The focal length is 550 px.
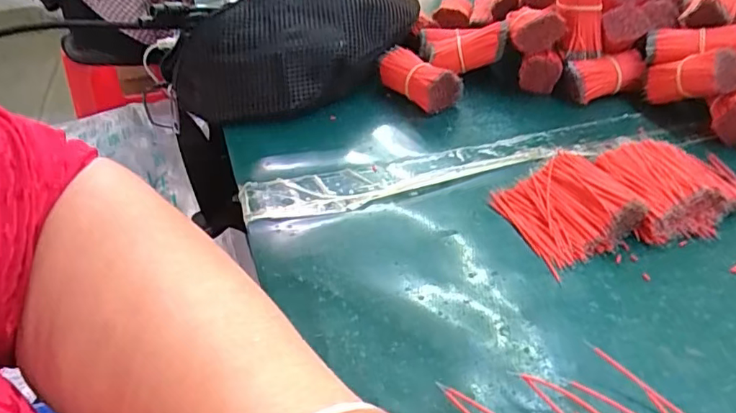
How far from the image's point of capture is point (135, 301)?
205mm

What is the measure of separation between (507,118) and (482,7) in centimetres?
17.7

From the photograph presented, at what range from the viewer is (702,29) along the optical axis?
438 mm

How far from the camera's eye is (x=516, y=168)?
0.379 metres

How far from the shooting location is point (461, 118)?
0.443 m

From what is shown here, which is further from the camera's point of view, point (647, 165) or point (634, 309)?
point (647, 165)

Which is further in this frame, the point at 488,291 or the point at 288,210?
the point at 288,210

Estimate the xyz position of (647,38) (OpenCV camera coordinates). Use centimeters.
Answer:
(22.6, -13.7, 44.6)

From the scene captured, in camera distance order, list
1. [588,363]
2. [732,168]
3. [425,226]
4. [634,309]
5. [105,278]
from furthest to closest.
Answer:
[732,168]
[425,226]
[634,309]
[588,363]
[105,278]

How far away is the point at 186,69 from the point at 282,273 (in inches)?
8.03

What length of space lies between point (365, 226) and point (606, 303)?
0.465ft

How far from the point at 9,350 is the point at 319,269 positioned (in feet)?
0.490

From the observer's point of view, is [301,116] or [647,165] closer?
[647,165]

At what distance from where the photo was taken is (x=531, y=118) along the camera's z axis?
0.442 m

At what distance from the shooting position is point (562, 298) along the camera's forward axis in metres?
0.293

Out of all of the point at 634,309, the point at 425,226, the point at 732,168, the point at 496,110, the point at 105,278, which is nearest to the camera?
the point at 105,278

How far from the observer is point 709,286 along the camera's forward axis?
0.979 feet

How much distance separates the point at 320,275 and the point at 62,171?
0.450ft

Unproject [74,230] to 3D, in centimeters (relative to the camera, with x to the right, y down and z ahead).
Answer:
(-12.2, 1.0, 22.8)

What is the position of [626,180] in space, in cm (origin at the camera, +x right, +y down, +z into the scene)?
(16.3, -1.7, 34.8)

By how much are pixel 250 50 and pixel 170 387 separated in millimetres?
323

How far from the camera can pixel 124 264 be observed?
0.717 ft

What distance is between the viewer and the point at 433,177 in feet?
1.249
